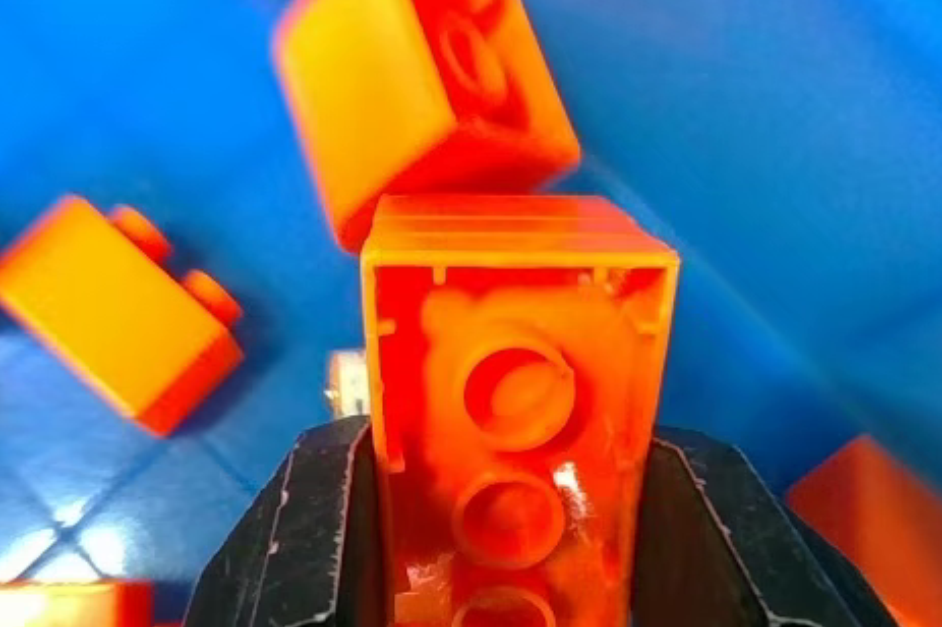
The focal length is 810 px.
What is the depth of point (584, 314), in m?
0.090
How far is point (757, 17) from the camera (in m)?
0.098
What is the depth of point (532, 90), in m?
0.123
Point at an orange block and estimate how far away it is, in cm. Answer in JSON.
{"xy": [409, 60], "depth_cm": 10.5}
